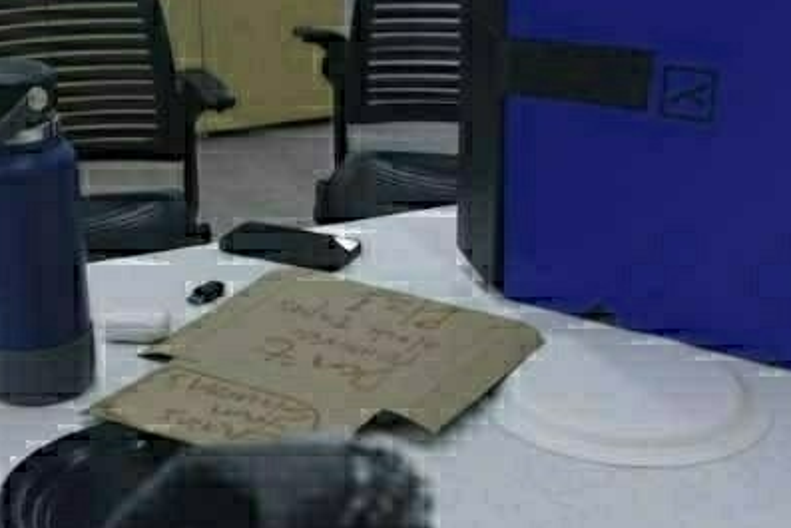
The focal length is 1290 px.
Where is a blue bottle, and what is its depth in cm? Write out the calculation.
Location: (12, 168)
Opposite edges: (3, 60), (41, 403)
Size in pixels = √((41 - 3)² + (403 - 60)²) = 345 px
True size ≈ 24.2 cm
Distance from the camera = focal length × true size / size in pixels = 1290 × 24.2 / 345 = 90.5 cm
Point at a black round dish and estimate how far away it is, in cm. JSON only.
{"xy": [62, 495], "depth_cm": 82.4}
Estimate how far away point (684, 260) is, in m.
0.983
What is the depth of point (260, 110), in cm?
427.2
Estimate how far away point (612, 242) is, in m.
1.008
